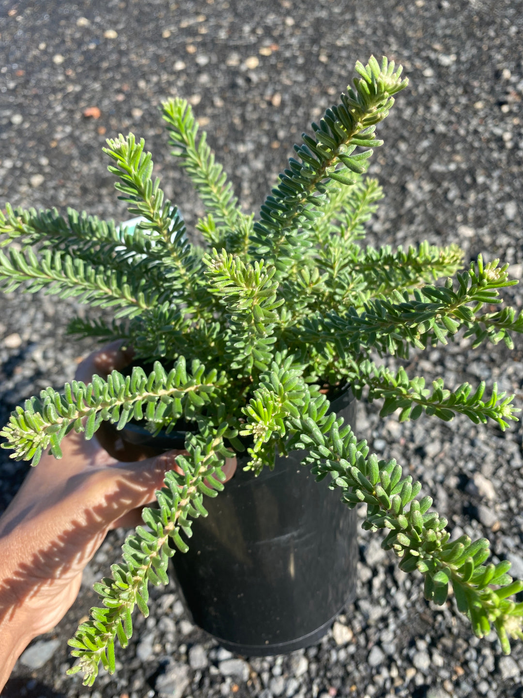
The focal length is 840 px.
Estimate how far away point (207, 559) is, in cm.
50.0
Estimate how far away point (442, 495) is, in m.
0.636
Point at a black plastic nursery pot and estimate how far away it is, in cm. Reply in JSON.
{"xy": [269, 553], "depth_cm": 49.6}
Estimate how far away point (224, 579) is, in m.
0.510
